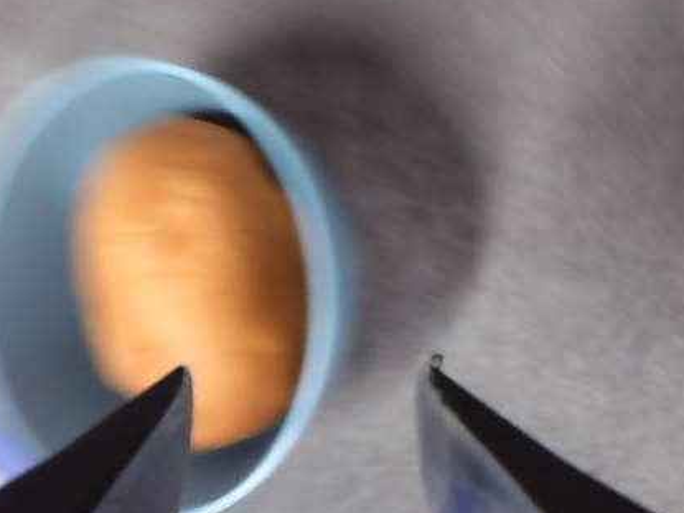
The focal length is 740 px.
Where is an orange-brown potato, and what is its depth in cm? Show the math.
Position in the image: (188, 259)
Edges: (162, 124), (221, 445)
Apparent span = √((221 - 162)² + (445 - 124)²) = 326 px
Real span ≈ 8.5 cm
Distance from the camera = focal length × real span / apparent span = 740 × 8.5 / 326 = 19.3 cm
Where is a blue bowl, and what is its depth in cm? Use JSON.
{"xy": [15, 317], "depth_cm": 22.9}
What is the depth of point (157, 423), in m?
0.105
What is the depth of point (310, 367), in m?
0.176
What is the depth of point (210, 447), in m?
0.195
